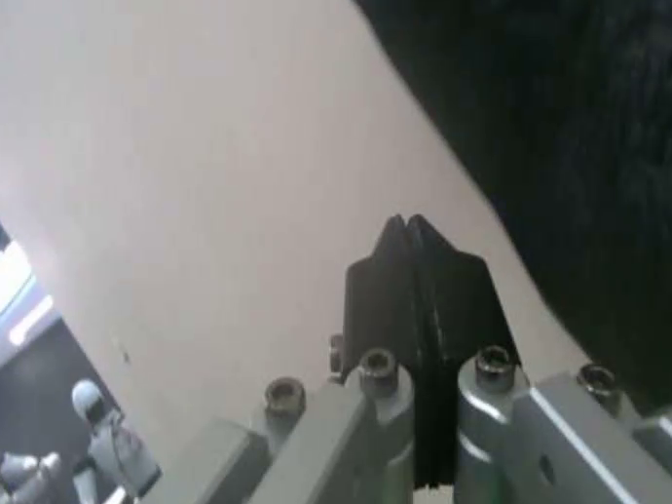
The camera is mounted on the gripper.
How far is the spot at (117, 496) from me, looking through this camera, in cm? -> 278.0 cm
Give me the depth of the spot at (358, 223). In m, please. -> 0.467 m
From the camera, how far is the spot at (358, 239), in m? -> 0.475 m
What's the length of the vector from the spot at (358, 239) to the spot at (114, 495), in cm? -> 282.7 cm
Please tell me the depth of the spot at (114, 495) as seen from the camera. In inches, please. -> 109.2 in
